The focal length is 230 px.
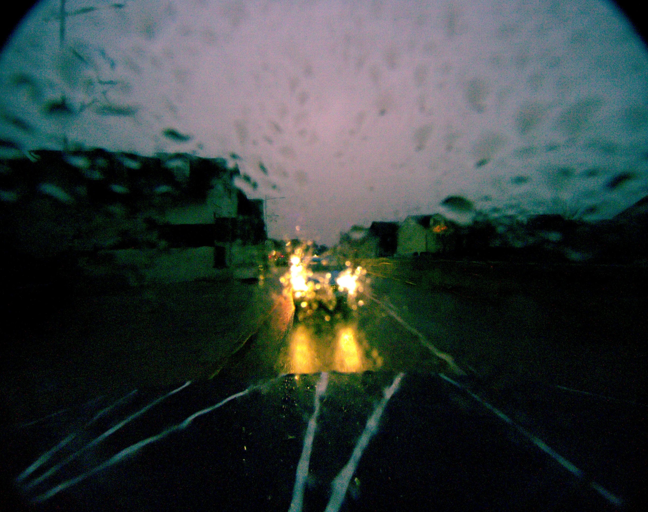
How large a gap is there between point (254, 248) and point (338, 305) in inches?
1212

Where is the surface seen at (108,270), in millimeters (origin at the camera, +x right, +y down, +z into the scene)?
(-12287, 666, 12869)

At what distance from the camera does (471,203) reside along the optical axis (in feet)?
121

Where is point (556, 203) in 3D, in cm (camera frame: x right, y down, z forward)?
(1543, -367, 1517)

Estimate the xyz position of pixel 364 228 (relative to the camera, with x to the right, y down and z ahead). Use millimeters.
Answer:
(13401, -10476, 78423)

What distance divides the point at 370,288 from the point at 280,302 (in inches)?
182

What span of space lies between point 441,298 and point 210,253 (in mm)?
12719

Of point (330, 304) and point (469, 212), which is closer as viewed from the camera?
point (330, 304)

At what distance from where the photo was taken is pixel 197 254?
13.9m

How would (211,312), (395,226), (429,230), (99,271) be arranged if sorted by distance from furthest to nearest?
(395,226), (429,230), (99,271), (211,312)

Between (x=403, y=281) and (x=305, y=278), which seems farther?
(x=403, y=281)

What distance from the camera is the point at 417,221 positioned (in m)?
45.3

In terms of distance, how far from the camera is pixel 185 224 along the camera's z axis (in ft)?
54.8

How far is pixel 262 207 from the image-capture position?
38076 millimetres

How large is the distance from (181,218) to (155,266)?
474cm

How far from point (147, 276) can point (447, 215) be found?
51689mm

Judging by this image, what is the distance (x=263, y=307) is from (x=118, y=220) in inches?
623

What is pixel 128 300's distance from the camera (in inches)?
335

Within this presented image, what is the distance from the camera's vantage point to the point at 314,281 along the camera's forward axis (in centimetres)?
649

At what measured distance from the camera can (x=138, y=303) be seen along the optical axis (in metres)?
7.97

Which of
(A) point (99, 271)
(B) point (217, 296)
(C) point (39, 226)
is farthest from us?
(C) point (39, 226)

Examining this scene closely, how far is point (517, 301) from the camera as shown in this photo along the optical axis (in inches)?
262

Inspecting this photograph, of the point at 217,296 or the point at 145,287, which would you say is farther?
the point at 145,287
